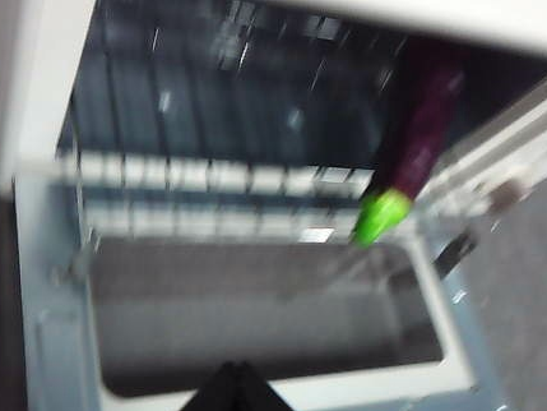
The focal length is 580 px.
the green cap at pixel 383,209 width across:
22 mm
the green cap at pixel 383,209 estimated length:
34 mm
